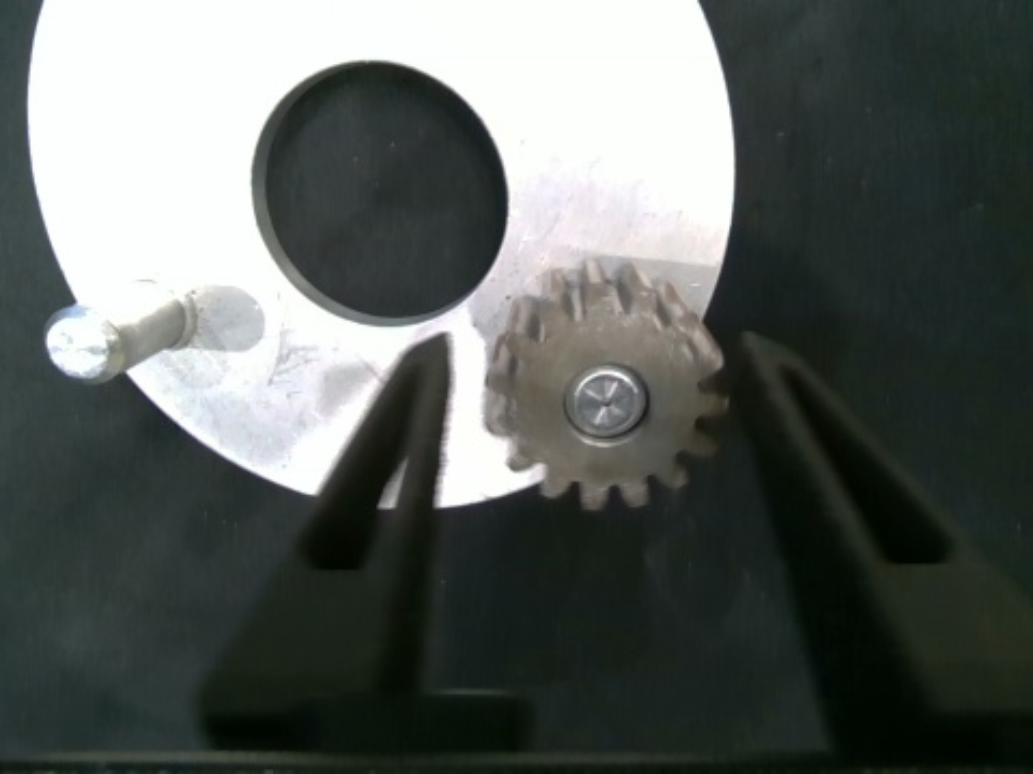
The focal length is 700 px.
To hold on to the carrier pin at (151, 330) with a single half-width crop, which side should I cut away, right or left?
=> right
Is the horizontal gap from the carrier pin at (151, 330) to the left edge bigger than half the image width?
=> no
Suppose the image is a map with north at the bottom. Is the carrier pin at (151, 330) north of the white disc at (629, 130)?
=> yes
